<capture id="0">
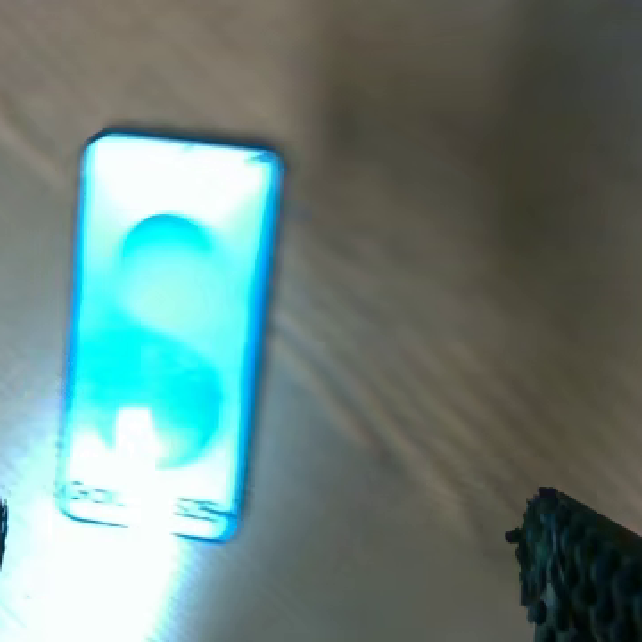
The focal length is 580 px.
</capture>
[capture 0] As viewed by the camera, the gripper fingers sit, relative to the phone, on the right.
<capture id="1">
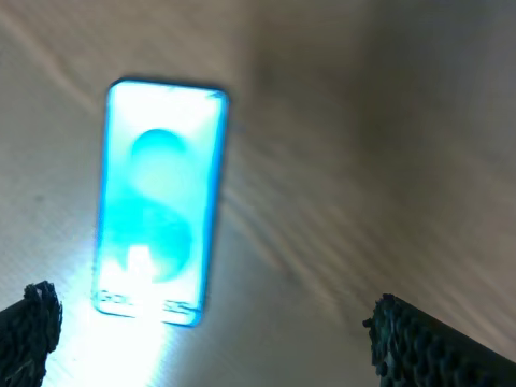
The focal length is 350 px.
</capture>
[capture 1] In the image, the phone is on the left.
